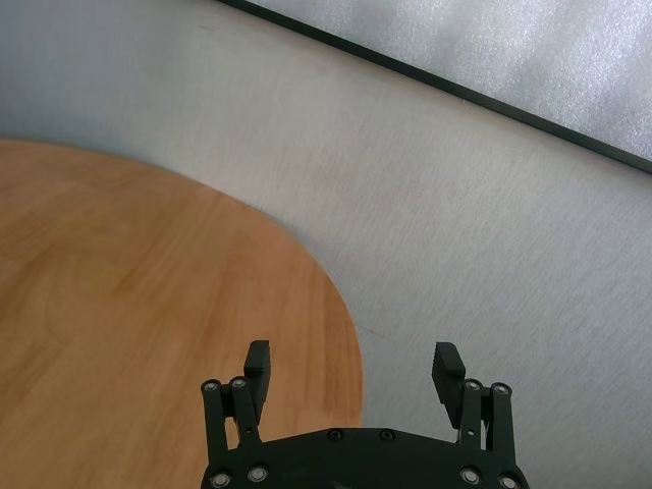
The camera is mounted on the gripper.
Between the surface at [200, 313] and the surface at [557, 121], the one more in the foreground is the surface at [200, 313].
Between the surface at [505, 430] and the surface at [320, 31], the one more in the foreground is the surface at [505, 430].
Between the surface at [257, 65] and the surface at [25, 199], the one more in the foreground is the surface at [25, 199].
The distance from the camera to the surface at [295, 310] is 41.5 cm.
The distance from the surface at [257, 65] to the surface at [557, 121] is 35.9 cm.
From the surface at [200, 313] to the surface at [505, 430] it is 29.7 cm.
